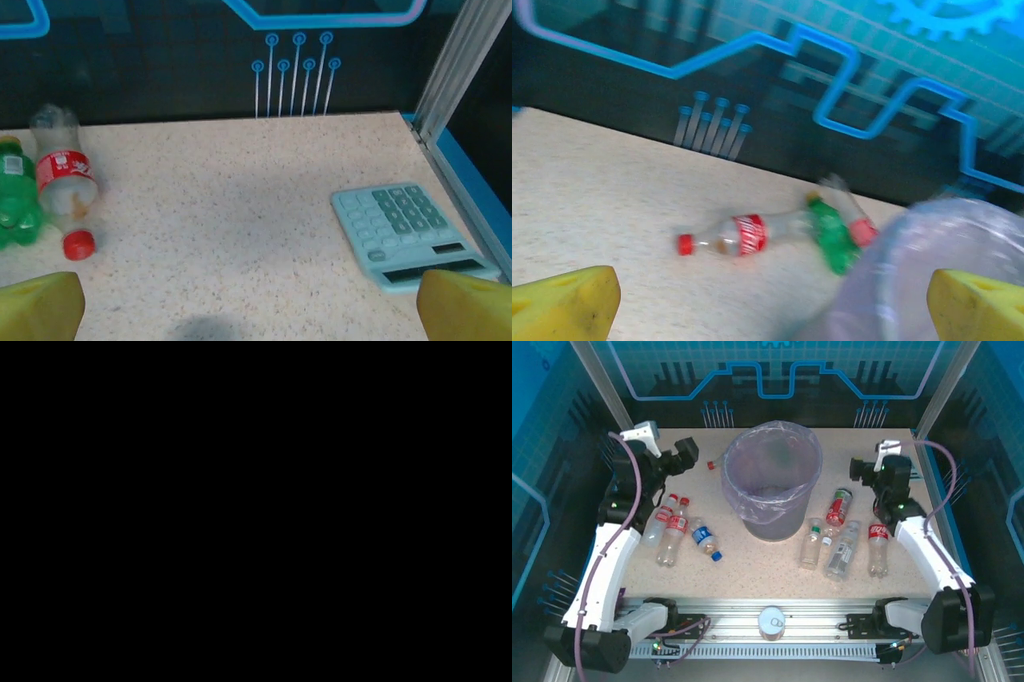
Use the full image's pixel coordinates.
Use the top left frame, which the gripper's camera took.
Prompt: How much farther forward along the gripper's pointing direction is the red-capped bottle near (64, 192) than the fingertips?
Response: 238 mm more.

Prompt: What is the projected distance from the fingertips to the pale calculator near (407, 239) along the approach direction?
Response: 210 mm ahead.

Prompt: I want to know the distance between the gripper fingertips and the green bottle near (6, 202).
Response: That's about 353 mm.

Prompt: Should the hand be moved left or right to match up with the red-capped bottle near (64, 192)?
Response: Left.

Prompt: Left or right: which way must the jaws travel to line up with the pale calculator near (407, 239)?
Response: Easy: right.

